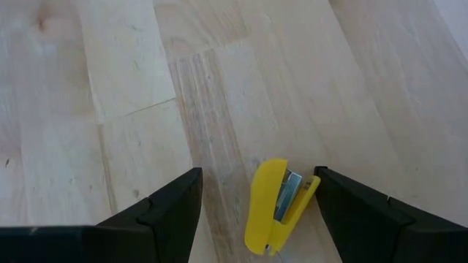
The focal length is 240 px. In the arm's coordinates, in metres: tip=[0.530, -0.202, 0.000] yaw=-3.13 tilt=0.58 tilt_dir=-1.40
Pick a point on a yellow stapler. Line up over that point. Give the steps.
Yellow stapler: at (281, 190)
Spot straight below the gripper: (257, 175)
Offset right in the image: about 0.009 m
Offset up in the image: about -0.007 m
Image right, in the arm's axes = (cos(yaw), sin(yaw)) = (cos(-3.13), sin(-3.13)) = (-1.000, -0.012)
Image up, in the arm's axes = (-sin(yaw), cos(yaw)) = (0.012, -1.000)
Move = offset right * image right + offset up * image up = 0.009 * (-1.000, -0.012) + (-0.007) * (0.012, -1.000) = (-0.009, 0.007) m
Goal = tip + move = (0.530, -0.202) + (-0.009, 0.007) = (0.521, -0.195) m
Length of the move = sqrt((-0.009)^2 + 0.007^2) = 0.011 m
Already lined up (within 0.02 m)? 0.011 < 0.02, so yes
